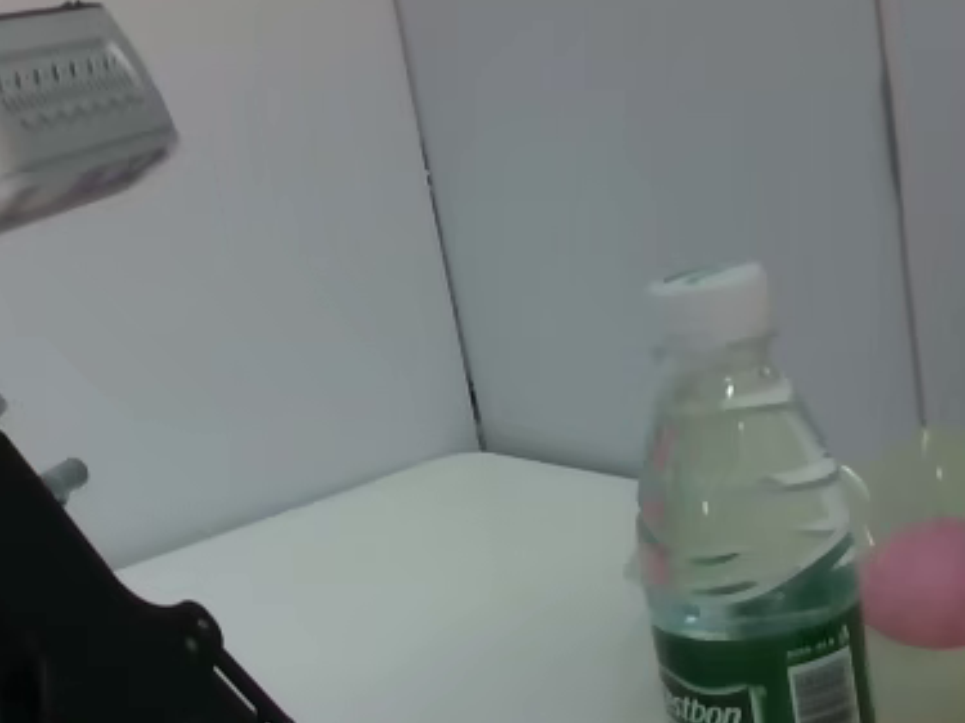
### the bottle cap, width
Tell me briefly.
Best guess: 0.029 meters.

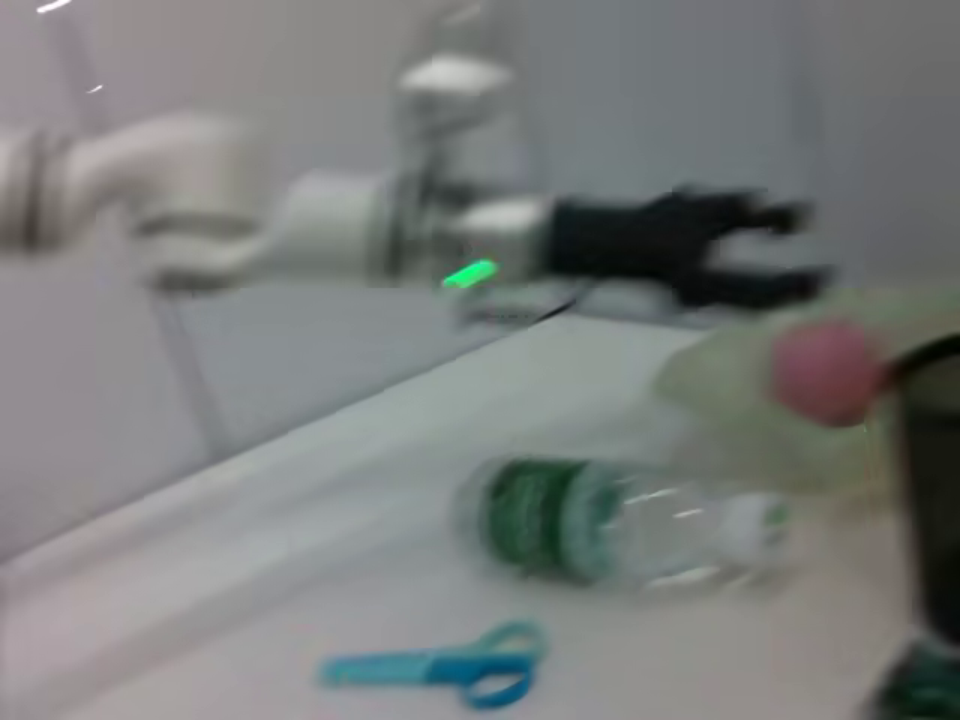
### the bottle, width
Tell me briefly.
Best guess: 0.063 meters.

